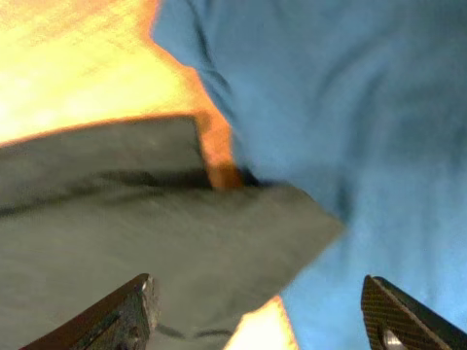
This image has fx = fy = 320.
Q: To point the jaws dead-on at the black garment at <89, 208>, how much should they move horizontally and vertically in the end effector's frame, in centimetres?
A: 15.0 to the left, 7.0 down
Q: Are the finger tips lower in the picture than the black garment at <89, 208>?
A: yes
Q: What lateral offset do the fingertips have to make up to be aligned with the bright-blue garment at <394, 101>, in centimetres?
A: 13.3 to the right
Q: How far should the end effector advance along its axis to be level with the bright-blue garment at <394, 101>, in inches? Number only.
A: 9.7
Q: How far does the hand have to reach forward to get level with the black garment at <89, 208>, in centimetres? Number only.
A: 16.3
